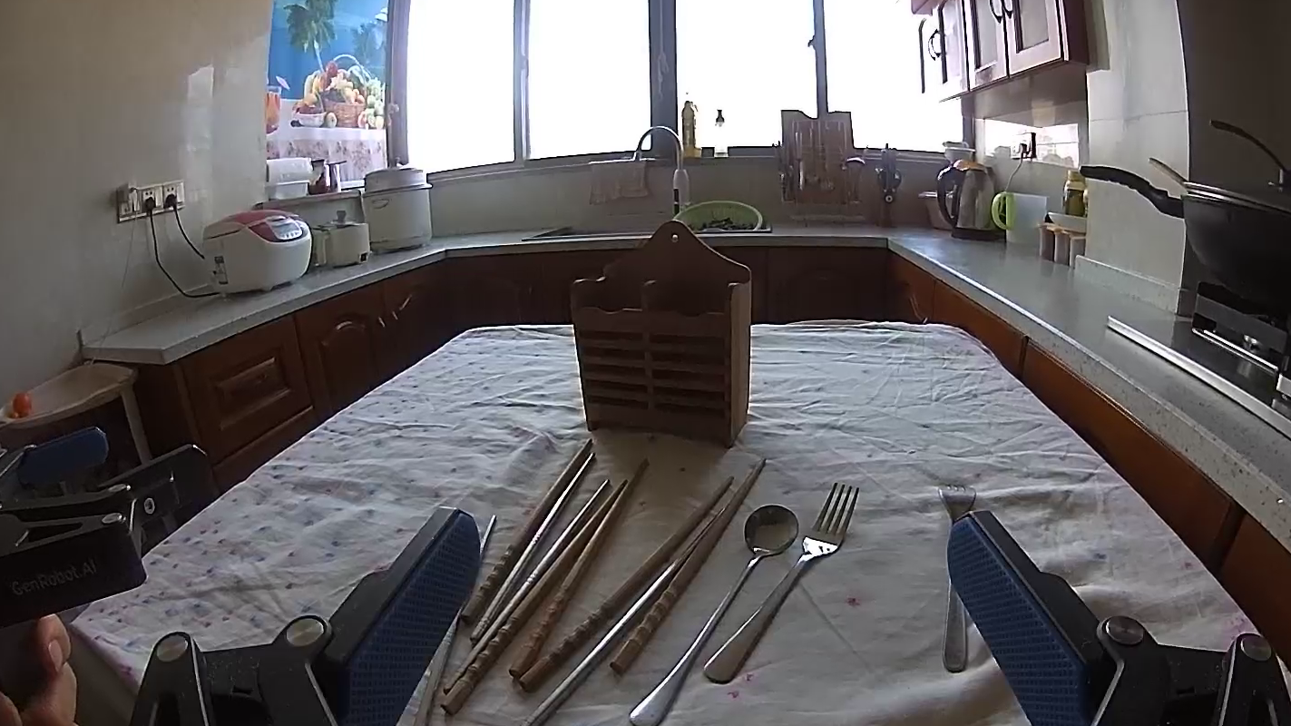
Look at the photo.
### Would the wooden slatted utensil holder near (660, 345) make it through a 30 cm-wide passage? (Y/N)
Y

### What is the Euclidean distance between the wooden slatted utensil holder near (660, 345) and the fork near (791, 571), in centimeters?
22.6 cm

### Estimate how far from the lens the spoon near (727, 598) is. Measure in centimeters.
29.2 cm

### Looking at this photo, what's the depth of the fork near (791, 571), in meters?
0.312 m

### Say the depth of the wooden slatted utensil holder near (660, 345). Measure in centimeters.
46.9 cm

